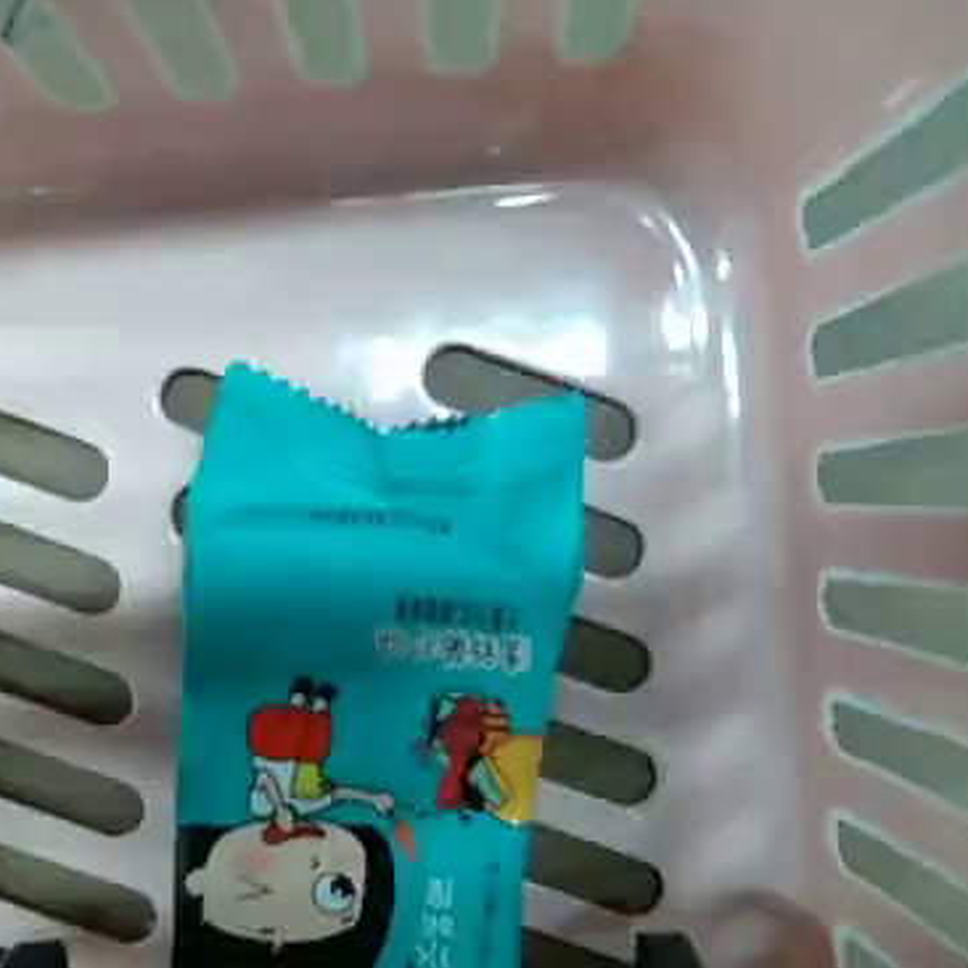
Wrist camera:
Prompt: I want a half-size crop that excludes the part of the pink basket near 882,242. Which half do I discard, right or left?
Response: right

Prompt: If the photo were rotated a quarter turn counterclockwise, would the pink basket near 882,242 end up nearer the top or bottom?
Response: top

